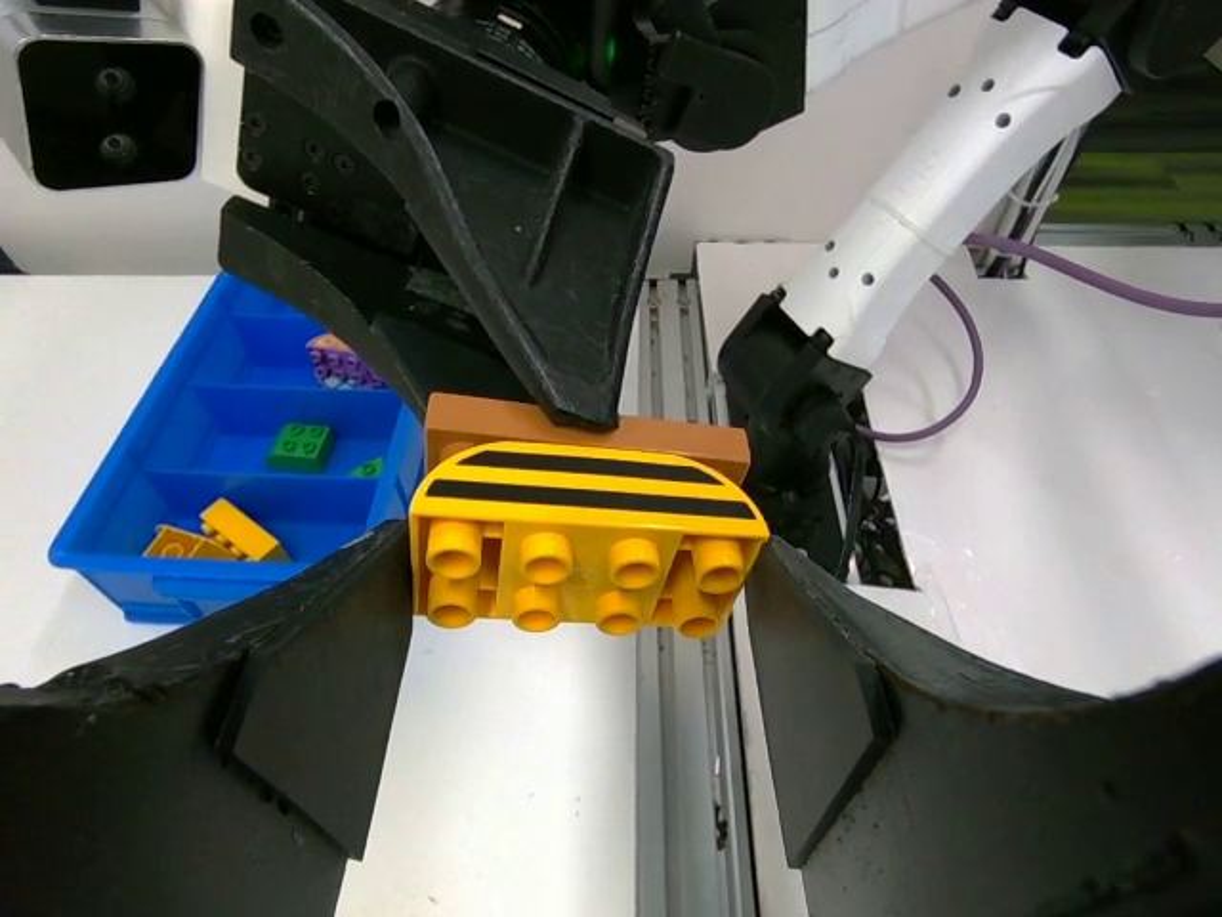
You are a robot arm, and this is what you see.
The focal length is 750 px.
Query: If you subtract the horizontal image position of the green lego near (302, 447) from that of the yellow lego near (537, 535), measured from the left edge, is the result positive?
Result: Yes
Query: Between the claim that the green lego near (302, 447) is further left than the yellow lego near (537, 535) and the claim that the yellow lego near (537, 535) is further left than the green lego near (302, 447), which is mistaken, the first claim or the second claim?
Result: The second claim
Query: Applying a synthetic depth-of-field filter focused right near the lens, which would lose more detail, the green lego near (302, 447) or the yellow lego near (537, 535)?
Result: The green lego
